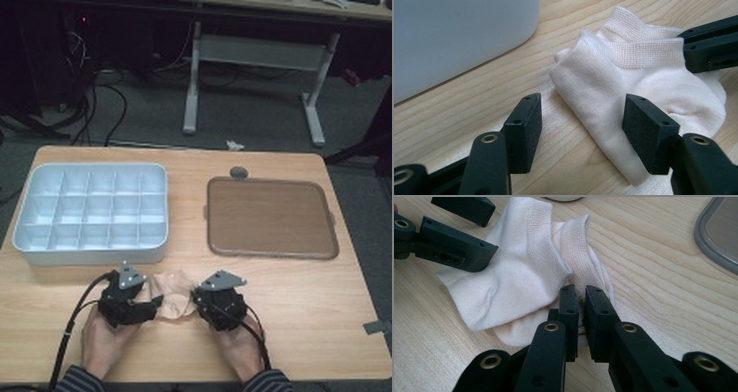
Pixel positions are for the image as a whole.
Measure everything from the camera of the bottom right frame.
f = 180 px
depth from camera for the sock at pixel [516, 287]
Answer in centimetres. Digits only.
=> 9.9
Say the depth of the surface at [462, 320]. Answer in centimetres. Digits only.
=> 11.4
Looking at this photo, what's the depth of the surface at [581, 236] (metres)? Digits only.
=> 0.102
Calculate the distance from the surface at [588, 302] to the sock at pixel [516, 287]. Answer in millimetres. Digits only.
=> 42
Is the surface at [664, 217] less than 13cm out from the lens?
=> no
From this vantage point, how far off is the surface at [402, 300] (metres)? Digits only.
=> 0.121
